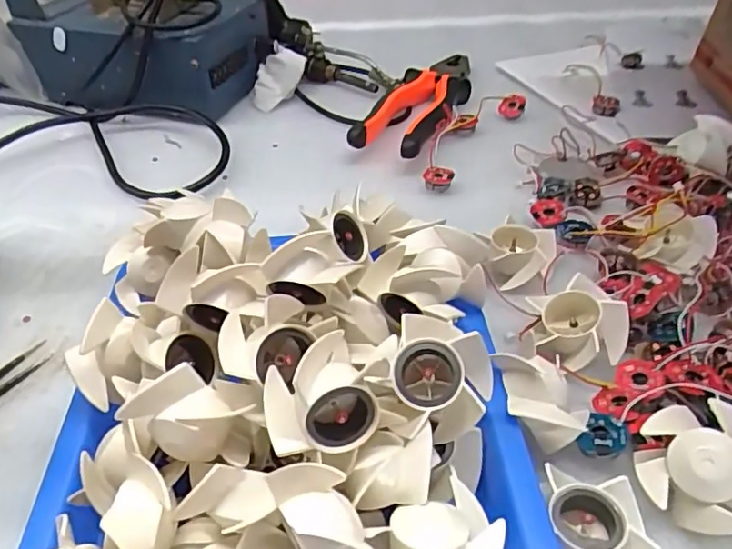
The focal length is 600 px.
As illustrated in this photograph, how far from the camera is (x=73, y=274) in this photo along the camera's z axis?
0.336 meters

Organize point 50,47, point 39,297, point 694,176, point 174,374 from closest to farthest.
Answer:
1. point 174,374
2. point 39,297
3. point 694,176
4. point 50,47

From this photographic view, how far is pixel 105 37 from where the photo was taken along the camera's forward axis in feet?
1.451

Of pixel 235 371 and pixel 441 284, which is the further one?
pixel 441 284

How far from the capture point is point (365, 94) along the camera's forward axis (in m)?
0.497

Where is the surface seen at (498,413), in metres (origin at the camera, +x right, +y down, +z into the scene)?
(0.050, 0.053, 0.229)

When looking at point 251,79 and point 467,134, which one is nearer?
point 467,134

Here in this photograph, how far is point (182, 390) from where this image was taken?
7.47 inches

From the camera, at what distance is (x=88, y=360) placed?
22.3cm

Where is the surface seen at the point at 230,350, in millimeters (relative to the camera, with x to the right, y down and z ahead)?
(-45, 25, 198)

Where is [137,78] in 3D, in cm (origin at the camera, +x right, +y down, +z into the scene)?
(-18.0, -15.5, 46.4)

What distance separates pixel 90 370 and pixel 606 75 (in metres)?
0.466

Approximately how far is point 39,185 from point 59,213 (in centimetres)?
4.6

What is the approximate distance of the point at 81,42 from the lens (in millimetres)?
454

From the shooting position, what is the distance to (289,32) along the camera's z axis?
543 mm

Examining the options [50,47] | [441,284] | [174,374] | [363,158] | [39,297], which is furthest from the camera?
[50,47]

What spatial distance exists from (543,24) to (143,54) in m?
0.404

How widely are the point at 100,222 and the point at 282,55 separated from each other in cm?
21.6

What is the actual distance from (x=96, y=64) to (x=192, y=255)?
1.077 feet

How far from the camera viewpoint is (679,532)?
0.725 feet

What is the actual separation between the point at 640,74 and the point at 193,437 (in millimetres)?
472

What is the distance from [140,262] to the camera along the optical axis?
0.276 metres
